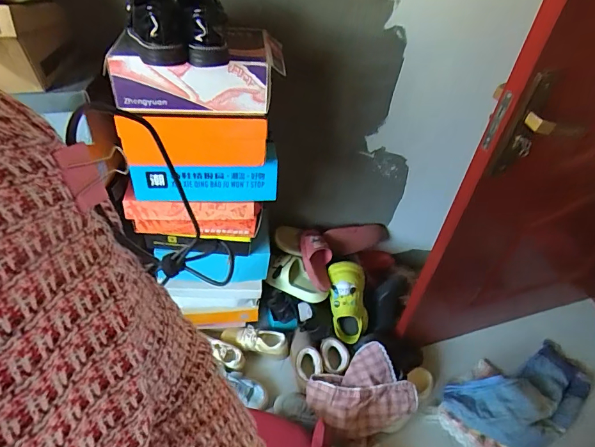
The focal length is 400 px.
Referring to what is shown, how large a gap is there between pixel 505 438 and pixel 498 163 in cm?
86.5

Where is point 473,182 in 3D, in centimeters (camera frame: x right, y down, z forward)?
(39.6, -9.3, 90.9)

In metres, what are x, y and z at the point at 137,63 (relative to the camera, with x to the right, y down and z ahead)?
(-0.294, -0.294, 0.743)

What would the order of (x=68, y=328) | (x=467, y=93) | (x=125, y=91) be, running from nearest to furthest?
(x=68, y=328) → (x=125, y=91) → (x=467, y=93)

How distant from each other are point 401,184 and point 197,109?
806 mm

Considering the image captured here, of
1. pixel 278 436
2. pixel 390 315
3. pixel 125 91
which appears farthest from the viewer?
pixel 390 315

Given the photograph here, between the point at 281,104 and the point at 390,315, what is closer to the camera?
the point at 281,104

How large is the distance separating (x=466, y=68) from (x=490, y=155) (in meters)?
0.389

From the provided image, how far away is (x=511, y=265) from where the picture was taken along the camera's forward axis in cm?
124.8

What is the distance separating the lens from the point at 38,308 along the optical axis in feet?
0.540

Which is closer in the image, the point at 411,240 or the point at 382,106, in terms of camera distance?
the point at 382,106

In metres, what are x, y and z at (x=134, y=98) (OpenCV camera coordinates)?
(-0.313, -0.239, 0.775)

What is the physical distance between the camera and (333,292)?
131.0cm

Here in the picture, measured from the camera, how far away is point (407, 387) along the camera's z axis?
1.260 metres

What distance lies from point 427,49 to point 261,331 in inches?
40.39

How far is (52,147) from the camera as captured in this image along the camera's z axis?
0.187 metres

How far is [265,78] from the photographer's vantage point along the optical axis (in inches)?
30.60

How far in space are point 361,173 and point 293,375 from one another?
784 millimetres

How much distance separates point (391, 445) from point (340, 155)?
936mm

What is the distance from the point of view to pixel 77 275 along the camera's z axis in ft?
0.613

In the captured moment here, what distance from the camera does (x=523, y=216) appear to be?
3.474 feet

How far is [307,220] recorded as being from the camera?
1.506 metres
